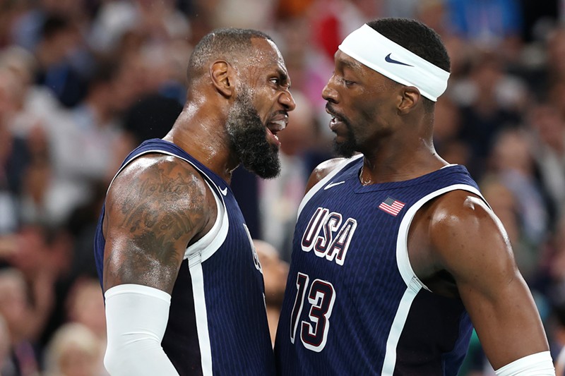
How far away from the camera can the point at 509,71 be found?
2205 cm

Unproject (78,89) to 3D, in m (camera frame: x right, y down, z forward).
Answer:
(-1.92, -0.92, 16.77)

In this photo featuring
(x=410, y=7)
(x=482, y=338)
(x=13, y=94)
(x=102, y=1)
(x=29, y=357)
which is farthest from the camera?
(x=410, y=7)

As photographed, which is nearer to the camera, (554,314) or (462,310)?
(462,310)

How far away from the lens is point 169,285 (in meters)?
6.47

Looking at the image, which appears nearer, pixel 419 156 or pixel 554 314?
pixel 419 156

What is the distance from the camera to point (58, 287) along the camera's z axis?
43.9 feet

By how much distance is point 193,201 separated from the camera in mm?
6645

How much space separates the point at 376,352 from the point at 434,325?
0.25m

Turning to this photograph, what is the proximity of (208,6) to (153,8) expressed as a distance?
82 cm

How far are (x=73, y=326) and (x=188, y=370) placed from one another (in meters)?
5.35

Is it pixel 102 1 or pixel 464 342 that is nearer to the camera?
pixel 464 342

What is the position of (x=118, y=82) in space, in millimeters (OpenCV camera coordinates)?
(-1533, -982, 16703)

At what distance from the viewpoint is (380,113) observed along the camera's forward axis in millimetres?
7488

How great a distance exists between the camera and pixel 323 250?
7461mm

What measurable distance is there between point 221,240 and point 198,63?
1.05 m

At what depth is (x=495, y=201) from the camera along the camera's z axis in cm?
1709

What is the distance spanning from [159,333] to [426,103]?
5.66 feet

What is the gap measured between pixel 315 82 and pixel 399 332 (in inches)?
482

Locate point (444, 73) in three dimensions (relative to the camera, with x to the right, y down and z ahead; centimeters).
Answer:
(68, -49, 755)

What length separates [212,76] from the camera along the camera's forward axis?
7.62 meters

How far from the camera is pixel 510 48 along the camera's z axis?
22.9m

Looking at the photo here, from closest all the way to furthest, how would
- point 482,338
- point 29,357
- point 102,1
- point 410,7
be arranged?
1. point 482,338
2. point 29,357
3. point 102,1
4. point 410,7
